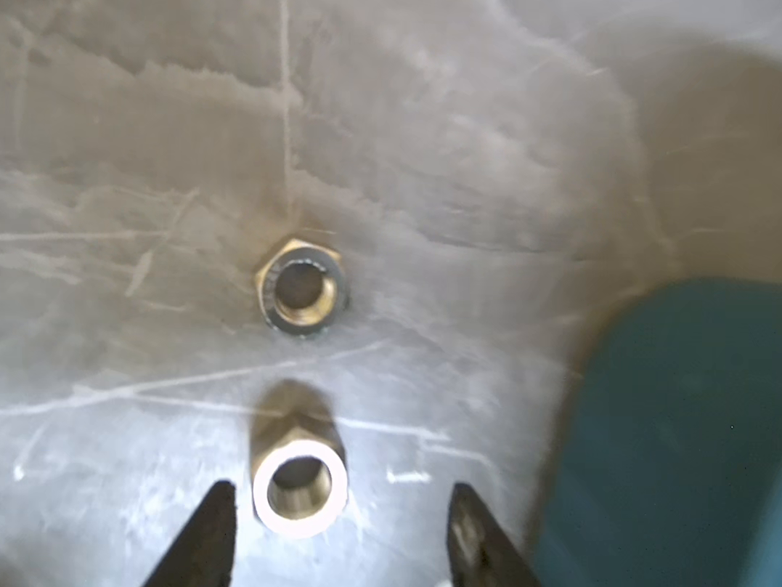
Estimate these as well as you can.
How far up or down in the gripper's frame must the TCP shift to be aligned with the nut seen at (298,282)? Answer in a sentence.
Move the gripper 0.8 inches up.
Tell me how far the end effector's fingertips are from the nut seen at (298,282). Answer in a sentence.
I estimate 2.0 inches.
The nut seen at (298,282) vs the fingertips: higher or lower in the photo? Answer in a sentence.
The nut seen at (298,282) is higher in the photo.
